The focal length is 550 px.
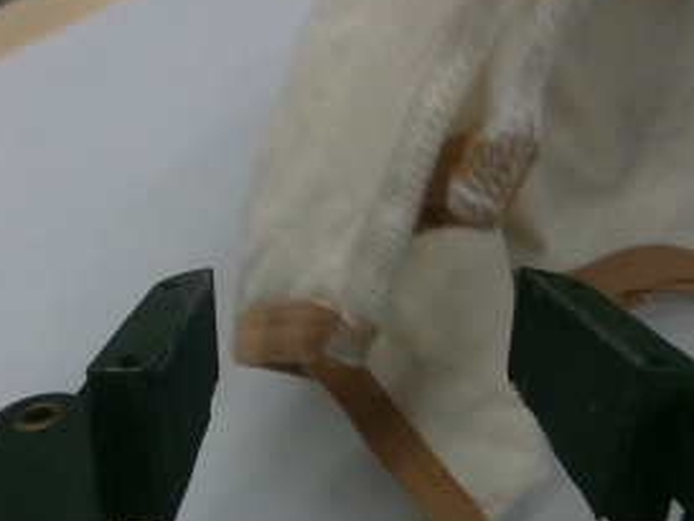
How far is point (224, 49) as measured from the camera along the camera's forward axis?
29.0 cm

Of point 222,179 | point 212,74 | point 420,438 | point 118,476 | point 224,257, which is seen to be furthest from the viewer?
point 212,74

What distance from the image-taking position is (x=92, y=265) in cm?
20.5

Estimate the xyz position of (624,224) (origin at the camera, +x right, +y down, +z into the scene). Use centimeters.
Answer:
(9.7, -1.2, 19.8)

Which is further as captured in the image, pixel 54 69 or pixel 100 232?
pixel 54 69

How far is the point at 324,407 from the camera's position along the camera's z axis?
0.559 ft

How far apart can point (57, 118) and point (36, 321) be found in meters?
0.117

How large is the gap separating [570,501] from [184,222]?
16.3 centimetres

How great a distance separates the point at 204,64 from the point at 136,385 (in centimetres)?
24.7

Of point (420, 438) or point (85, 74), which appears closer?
point (420, 438)

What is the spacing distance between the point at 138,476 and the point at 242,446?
9.7cm

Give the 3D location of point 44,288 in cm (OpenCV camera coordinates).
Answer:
(-11.2, 1.0, 19.8)

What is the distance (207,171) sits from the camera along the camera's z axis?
0.234 m

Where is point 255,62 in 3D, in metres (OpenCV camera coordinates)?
(-0.047, -0.102, 0.282)

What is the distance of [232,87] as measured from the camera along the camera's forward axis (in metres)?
0.269

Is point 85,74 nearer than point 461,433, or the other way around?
point 461,433

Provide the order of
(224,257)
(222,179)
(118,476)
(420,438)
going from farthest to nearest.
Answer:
(222,179) > (224,257) > (420,438) > (118,476)

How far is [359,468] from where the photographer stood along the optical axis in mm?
159

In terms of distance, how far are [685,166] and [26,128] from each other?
0.278 metres

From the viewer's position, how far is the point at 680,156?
20.3cm

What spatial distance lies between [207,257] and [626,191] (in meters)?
0.153

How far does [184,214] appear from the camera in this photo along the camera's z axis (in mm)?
219

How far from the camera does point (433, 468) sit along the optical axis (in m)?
0.139
